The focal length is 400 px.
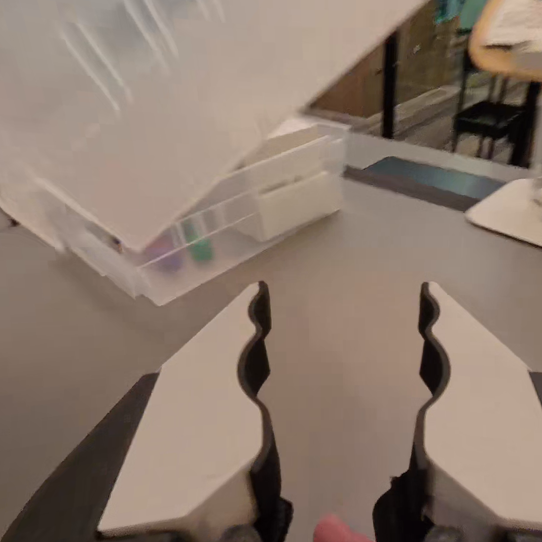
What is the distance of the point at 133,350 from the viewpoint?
37.2 centimetres

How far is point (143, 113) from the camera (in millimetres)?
173

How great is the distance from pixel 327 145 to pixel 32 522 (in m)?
0.458

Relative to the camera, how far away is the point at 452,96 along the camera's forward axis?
148.56 inches

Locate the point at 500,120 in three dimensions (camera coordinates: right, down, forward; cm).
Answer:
(110.3, -71.1, 181.0)

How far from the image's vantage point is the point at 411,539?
19.3cm

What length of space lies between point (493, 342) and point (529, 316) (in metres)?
0.290

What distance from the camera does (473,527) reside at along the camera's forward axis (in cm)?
5.5

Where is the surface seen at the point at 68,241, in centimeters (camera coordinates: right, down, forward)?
(-8.6, -1.1, 20.2)

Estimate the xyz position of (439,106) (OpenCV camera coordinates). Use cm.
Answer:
(157.0, -148.3, 359.4)

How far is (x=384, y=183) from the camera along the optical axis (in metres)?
0.591

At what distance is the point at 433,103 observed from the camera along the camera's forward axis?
143.73 inches

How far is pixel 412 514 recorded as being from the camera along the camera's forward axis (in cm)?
20.3

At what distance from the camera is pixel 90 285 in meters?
0.473
